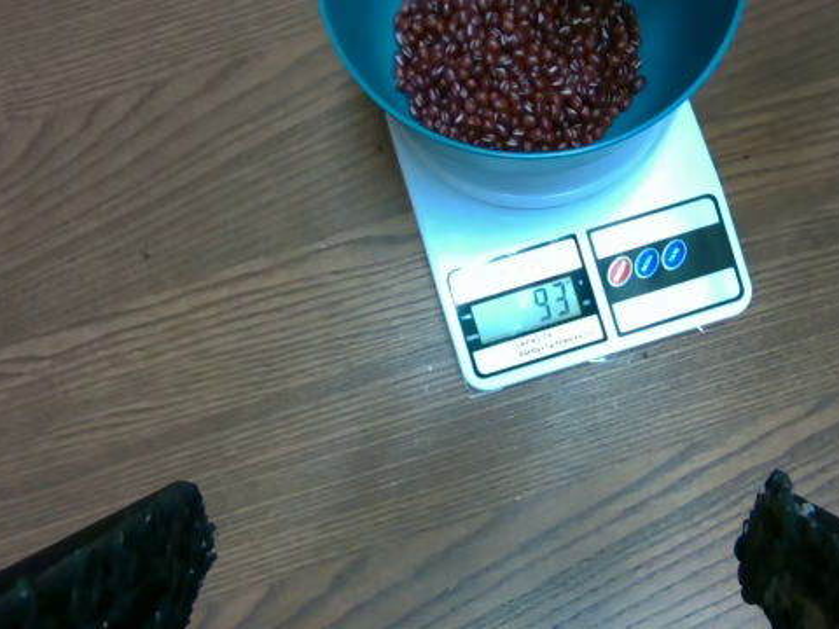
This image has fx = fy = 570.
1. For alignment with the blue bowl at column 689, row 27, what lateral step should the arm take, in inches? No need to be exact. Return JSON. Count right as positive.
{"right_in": 4}
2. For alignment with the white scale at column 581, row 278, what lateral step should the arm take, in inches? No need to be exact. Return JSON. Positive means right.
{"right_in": 2}
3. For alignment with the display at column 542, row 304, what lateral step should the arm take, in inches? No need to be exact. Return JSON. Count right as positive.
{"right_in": 1}
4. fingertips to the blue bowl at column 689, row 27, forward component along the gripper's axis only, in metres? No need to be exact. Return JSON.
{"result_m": 0.21}
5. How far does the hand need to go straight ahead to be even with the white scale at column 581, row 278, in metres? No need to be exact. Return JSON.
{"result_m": 0.19}
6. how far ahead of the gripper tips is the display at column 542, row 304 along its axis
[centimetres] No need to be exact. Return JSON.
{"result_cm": 19}
